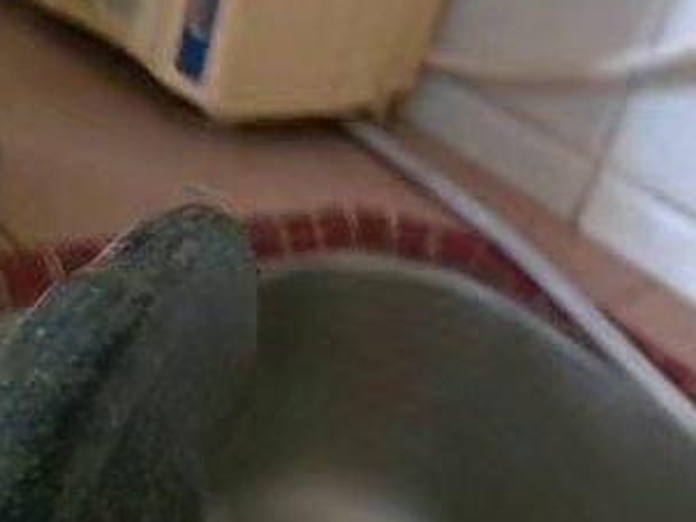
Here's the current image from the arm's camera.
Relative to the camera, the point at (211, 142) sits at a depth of 42.7 centimetres.
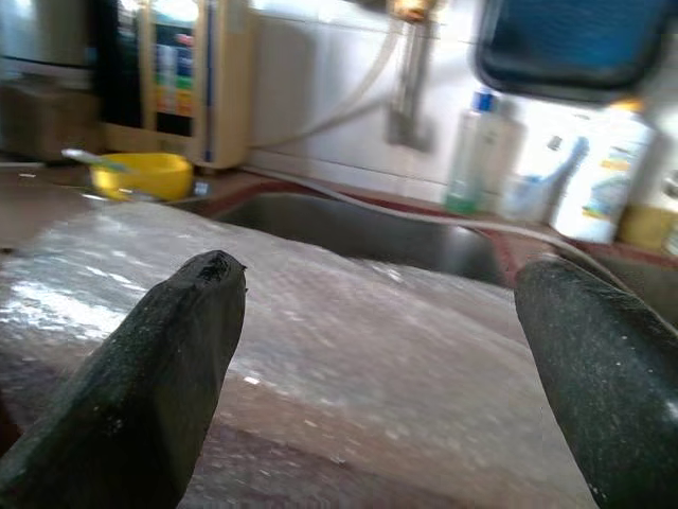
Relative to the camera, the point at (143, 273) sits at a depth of 34.0 centimetres.
